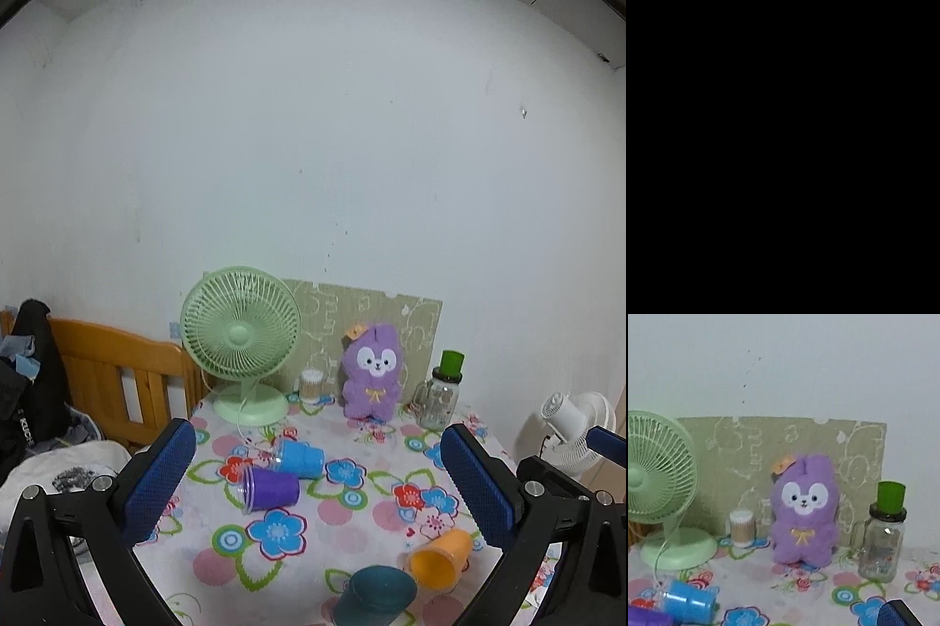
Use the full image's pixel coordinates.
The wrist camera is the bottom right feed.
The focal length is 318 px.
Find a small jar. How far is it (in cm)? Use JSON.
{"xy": [742, 528], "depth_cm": 70.9}
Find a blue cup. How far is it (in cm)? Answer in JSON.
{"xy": [691, 601], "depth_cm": 46.5}
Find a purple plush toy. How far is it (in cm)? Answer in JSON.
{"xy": [805, 515], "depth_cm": 60.8}
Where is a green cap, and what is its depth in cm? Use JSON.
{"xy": [891, 497], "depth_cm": 51.4}
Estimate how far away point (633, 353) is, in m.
0.656
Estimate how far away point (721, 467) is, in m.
0.720
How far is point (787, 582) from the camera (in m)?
0.588
